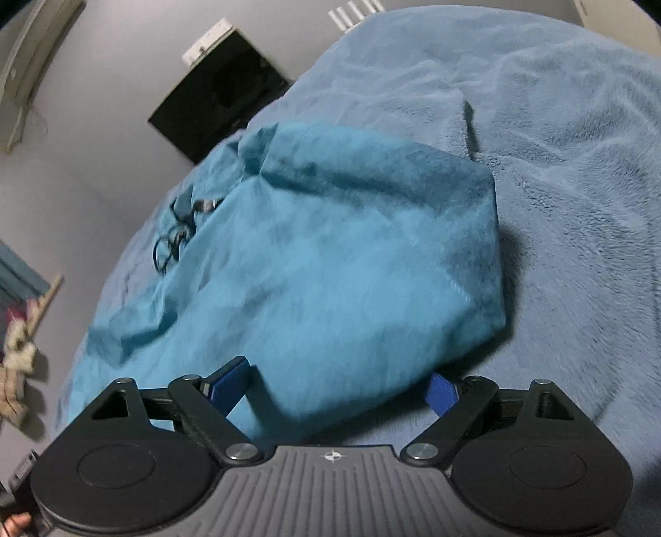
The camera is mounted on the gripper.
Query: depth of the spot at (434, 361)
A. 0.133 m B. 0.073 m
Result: A.
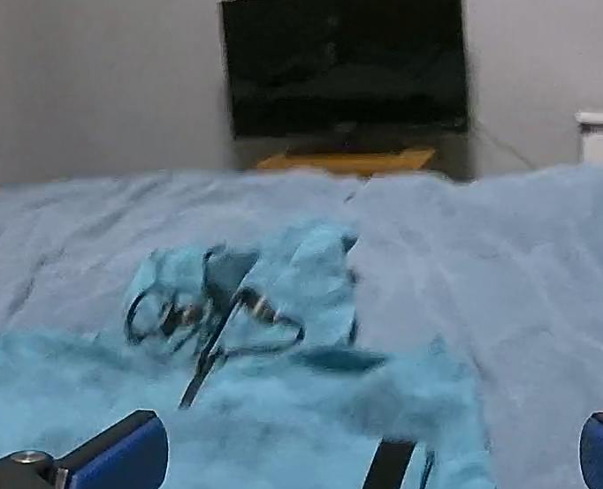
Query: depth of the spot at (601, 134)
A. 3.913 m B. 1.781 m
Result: B.
